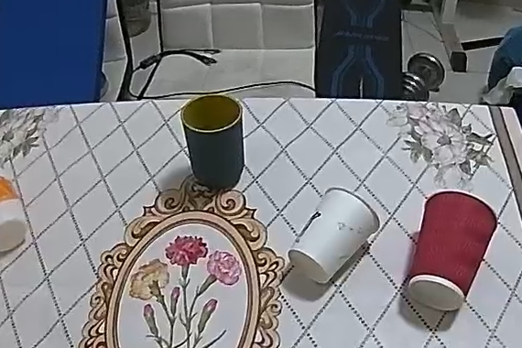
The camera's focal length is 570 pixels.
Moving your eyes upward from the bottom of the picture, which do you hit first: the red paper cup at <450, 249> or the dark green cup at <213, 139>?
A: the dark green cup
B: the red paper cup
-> B
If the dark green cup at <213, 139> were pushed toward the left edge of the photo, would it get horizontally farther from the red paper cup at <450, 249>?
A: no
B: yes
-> B
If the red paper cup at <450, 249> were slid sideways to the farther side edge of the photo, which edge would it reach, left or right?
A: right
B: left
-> B
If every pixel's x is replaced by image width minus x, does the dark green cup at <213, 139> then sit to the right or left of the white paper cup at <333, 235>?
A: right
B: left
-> A
